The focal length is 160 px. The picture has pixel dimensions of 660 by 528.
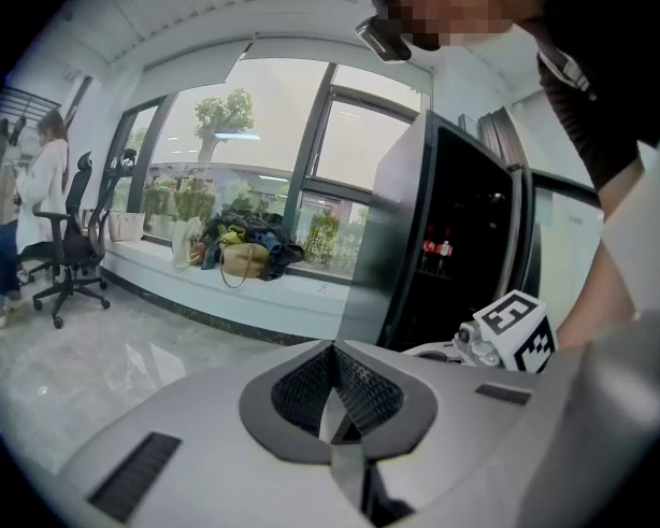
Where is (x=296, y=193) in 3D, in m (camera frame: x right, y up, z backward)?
(-0.225, 0.471, -1.016)

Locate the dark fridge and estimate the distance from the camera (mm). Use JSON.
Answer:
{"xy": [460, 252], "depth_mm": 448}

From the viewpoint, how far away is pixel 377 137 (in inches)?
42.08

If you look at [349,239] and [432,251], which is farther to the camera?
[349,239]

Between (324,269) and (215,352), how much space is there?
0.883 metres

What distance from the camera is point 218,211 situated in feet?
3.574

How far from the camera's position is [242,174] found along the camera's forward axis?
105.1 cm

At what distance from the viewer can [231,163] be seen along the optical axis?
1.033 meters

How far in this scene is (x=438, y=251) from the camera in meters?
0.492

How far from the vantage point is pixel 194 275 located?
0.824 meters

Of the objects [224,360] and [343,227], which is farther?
[343,227]

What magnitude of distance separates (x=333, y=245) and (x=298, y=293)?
468mm

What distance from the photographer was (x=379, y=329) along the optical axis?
33.0 centimetres

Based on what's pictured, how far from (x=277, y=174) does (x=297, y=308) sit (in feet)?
3.044

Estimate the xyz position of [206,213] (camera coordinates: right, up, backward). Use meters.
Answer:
(-0.979, 0.403, -1.088)

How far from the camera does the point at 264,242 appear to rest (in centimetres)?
85.6

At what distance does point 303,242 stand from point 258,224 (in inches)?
14.80

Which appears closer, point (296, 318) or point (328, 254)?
point (296, 318)
